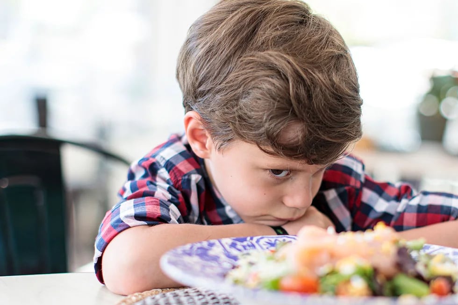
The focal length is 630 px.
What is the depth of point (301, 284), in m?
0.557
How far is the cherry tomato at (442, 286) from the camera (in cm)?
57.6
